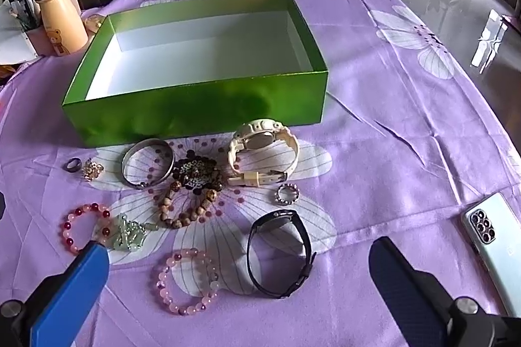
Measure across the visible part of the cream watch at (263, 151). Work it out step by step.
Actual size ≈ 6.2 cm
Edge pixels: (263, 118), (263, 185)
Apparent size = 185 - 118 = 67 px
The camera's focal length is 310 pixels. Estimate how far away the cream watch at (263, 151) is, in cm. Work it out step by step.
Distance from the camera = focal length × actual size / apparent size = 310 × 6.2 / 67 = 28.7 cm
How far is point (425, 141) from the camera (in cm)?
31.3
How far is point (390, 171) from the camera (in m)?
0.293
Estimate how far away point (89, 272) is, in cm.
9.1
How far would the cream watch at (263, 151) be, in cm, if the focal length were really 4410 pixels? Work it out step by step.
Distance from the camera = focal length × actual size / apparent size = 4410 × 6.2 / 67 = 408.1 cm
